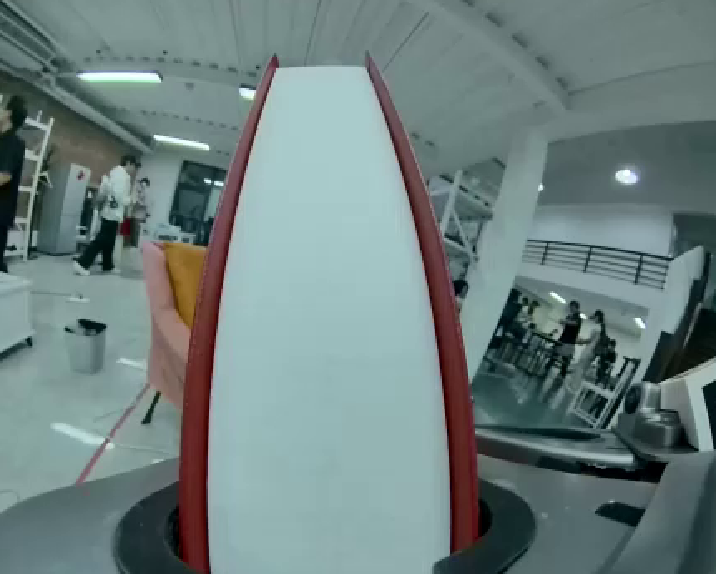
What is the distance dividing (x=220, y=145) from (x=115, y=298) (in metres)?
4.19

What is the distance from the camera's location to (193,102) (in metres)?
3.07

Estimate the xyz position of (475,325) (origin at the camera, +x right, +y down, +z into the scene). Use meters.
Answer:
(1.000, 0.302, 2.047)

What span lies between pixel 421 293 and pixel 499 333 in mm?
4486

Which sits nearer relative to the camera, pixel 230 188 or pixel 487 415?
pixel 230 188

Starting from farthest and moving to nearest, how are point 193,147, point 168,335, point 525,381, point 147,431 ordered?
point 193,147, point 525,381, point 147,431, point 168,335

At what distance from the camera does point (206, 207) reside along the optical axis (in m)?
4.46

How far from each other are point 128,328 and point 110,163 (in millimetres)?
4328

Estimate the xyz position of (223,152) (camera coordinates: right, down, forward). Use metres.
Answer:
(-2.734, -2.957, 4.627)

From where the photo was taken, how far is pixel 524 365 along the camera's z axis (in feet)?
13.65

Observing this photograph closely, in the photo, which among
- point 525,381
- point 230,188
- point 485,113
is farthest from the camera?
point 525,381

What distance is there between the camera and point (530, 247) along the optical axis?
4.50 metres

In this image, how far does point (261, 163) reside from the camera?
7.5cm

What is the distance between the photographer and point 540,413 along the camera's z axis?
2452 mm

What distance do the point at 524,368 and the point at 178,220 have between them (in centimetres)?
711.4

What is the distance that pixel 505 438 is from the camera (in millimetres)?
120

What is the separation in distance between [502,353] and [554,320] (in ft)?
4.15

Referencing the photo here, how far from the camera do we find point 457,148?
3.15 m

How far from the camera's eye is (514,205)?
1.97 metres

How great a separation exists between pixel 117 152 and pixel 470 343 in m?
6.59

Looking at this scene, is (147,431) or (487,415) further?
(487,415)

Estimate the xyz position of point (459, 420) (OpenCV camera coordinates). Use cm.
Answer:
(2.5, 3.0, 5.3)

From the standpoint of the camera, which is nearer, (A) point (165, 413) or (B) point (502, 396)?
(A) point (165, 413)
